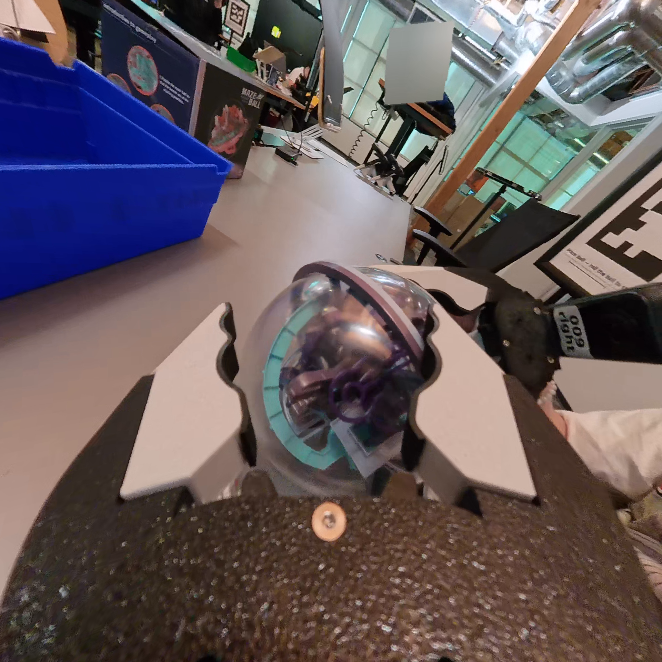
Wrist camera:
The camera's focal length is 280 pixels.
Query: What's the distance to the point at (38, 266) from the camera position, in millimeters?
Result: The depth is 206 mm.
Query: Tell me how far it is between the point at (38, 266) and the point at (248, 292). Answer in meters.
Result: It comes to 0.18 m.
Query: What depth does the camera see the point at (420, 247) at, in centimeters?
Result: Looks like 429 cm.
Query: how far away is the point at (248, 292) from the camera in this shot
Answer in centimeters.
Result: About 34 cm.
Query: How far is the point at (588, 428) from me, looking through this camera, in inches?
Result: It's about 14 in away.
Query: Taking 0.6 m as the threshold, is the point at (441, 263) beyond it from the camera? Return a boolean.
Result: true
